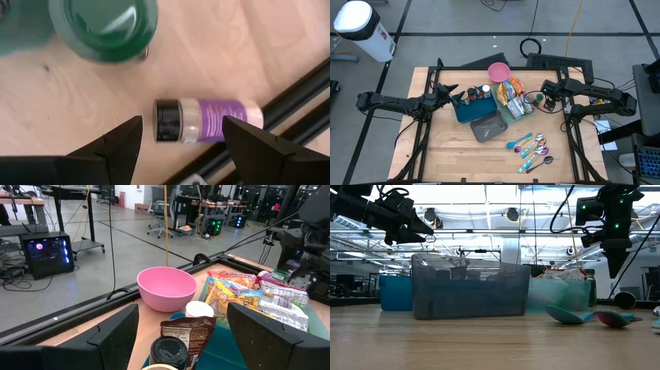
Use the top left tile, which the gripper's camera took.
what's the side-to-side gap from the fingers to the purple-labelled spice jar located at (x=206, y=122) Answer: right by 3 cm
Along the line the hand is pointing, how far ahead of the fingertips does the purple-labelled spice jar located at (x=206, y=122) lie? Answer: 4 cm
